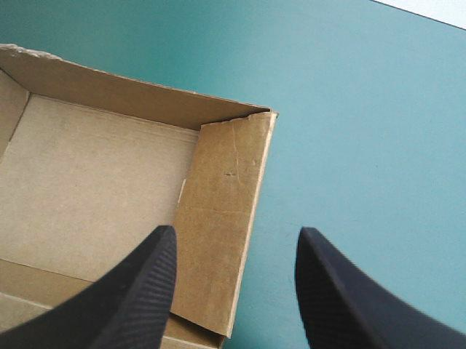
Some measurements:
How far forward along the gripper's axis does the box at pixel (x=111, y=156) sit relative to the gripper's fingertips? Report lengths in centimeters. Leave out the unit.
26.8
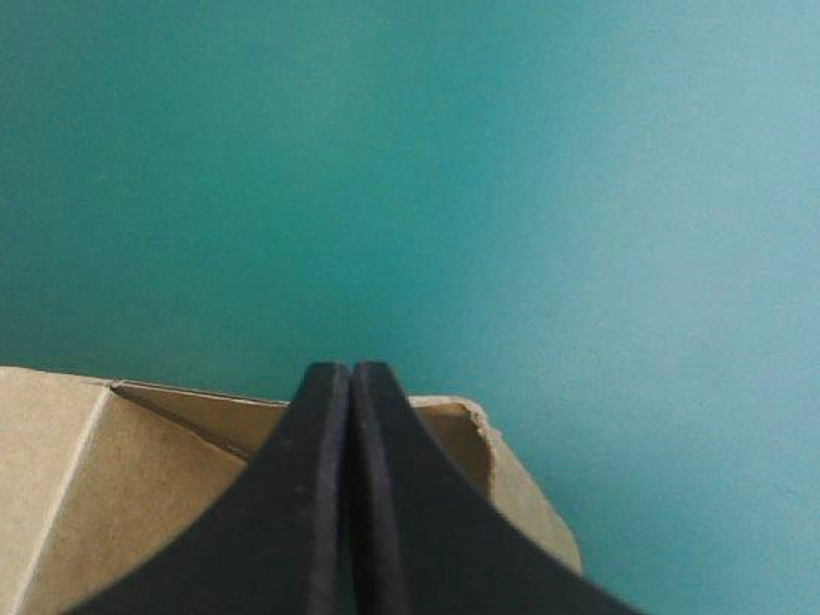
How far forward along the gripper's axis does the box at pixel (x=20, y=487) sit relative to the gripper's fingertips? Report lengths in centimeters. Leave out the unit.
6.5
